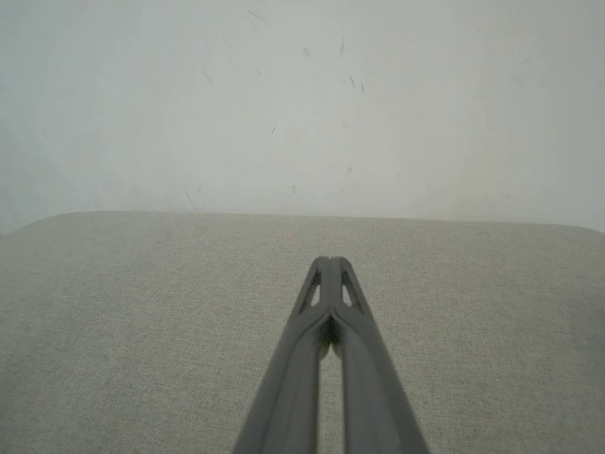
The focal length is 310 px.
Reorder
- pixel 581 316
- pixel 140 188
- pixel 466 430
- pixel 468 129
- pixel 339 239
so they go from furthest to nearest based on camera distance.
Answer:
pixel 140 188 → pixel 468 129 → pixel 339 239 → pixel 581 316 → pixel 466 430

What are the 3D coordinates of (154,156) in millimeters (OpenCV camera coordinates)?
(-346, -165, 763)

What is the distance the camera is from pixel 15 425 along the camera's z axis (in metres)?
0.252

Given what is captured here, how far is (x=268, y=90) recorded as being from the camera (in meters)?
0.613

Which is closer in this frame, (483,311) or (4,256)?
(483,311)

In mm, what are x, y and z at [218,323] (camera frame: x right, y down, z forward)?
(-84, 96, 320)

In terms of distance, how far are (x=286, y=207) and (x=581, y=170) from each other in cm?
60.3

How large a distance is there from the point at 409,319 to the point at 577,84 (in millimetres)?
519

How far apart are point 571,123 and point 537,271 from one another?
13.98 inches

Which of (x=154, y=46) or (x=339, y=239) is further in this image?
(x=154, y=46)

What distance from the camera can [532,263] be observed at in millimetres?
345

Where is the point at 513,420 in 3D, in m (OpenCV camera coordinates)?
(0.148, 0.136, 0.201)

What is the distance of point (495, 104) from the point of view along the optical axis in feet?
1.695

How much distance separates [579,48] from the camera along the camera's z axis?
441 millimetres

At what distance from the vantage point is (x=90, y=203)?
89.9 centimetres

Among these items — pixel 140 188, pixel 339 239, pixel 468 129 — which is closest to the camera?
pixel 339 239

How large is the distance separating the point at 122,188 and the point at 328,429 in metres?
0.824

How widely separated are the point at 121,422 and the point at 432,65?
2.046 ft

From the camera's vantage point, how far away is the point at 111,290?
38.7 centimetres

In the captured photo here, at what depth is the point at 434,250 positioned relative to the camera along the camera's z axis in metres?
0.388

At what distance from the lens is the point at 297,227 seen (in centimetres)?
47.7

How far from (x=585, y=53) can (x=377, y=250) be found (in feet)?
1.562

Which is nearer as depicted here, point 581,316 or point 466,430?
point 466,430
